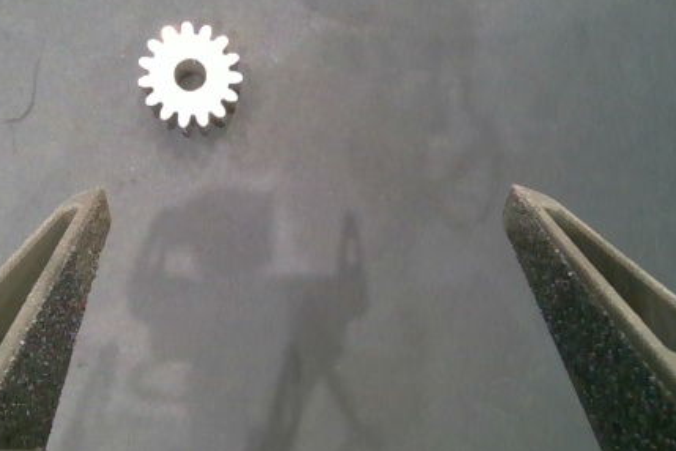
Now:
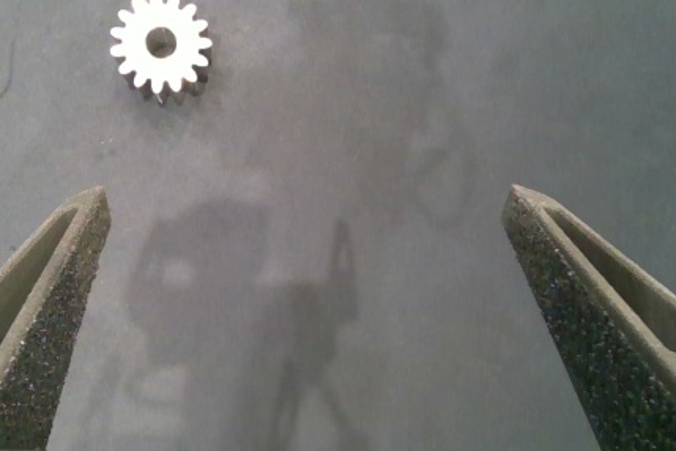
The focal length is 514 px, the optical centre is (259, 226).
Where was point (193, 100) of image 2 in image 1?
[218, 131]
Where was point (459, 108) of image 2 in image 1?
[491, 151]
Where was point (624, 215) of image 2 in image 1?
[652, 268]
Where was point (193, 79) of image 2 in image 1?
[220, 114]
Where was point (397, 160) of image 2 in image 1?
[424, 201]
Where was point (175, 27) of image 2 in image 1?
[205, 59]
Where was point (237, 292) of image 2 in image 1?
[253, 328]
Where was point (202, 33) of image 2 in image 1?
[232, 67]
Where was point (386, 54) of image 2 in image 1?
[420, 92]
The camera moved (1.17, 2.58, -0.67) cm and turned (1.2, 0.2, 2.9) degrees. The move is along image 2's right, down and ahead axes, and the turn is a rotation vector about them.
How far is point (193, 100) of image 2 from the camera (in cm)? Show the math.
Match in image 1: (218, 131)
Lens distortion: small
Without the rotation = (218, 131) rotated by (-1.2, -0.2, -2.9) degrees = (212, 144)
Shift in y = 144 - 100 = 44 px
Pixels from centre = 144 - 226 = -82 px
Depth = (focal length · move down - pixels from centre · move ahead) / shift = (514 · 2.58 - (-82) · (-0.67)) / 44 = (1326.12 - 54.94) / 44 = 1271.18 / 44 = 28.9 cm
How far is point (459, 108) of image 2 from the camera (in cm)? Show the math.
Match in image 1: (491, 151)
Lens distortion: small
Without the rotation = (491, 151) rotated by (-1.2, -0.2, -2.9) degrees = (484, 151)
Shift in y = 151 - 108 = 43 px
Pixels from centre = 151 - 226 = -75 px
Depth = (focal length · move down - pixels from centre · move ahead) / shift = (514 · 2.58 - (-75) · (-0.67)) / 43 = (1326.12 - 50.25) / 43 = 1275.87 / 43 = 29.7 cm
